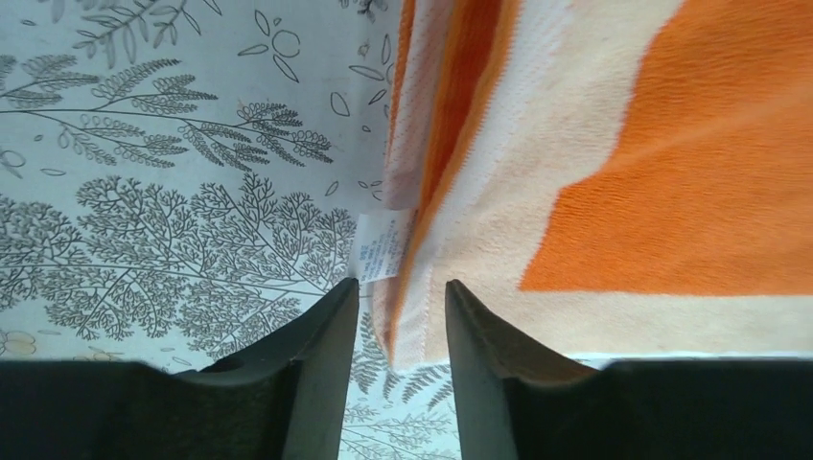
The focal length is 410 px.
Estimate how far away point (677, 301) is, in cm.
18.6
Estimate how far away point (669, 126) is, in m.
0.141
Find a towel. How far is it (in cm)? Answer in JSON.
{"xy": [616, 200], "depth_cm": 15.6}
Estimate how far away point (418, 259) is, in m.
0.166
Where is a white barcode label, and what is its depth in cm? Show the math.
Position in the image: (382, 225)
Edge pixels: (354, 240), (406, 250)
Size in the image = √((406 - 354)² + (250 - 240)²) = 53 px
Actual size ≈ 2.2 cm
Distance from the camera = focal length · actual size / size in the image = 410 · 2.2 / 53 = 17.0 cm
